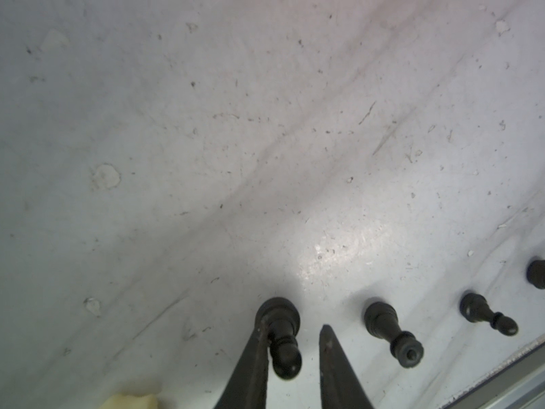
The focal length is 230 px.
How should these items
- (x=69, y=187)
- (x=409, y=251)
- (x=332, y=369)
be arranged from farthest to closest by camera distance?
(x=409, y=251)
(x=69, y=187)
(x=332, y=369)

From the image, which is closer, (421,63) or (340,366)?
(340,366)

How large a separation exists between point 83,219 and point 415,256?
15.2 cm

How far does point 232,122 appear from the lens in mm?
96

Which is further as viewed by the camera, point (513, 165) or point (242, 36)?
point (513, 165)

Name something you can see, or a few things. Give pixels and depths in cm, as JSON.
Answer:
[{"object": "black pawn", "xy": [281, 336], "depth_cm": 9.1}]

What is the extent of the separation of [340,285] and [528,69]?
151 millimetres

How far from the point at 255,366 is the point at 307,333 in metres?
0.049

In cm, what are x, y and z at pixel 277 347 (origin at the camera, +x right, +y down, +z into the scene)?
(0.2, 5.0, 8.6)

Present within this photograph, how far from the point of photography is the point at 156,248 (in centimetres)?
9.7

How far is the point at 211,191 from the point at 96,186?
4.2 centimetres

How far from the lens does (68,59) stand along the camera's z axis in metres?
0.086

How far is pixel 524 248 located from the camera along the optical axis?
13.1 centimetres

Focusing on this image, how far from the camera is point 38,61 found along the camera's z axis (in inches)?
3.32

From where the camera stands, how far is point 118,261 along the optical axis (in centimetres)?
9.6

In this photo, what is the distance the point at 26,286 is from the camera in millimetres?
91

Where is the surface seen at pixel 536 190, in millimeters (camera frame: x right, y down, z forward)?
(158, -8, 128)

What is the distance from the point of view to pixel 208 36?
92 millimetres
